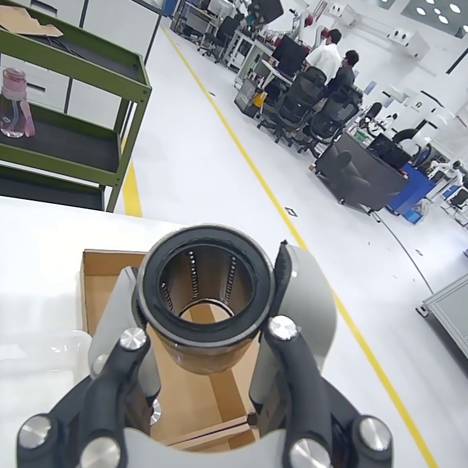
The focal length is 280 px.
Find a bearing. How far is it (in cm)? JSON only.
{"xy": [205, 345], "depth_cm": 9.5}
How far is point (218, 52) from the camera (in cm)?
496.4
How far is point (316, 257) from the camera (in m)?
2.183
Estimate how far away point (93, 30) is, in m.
1.323
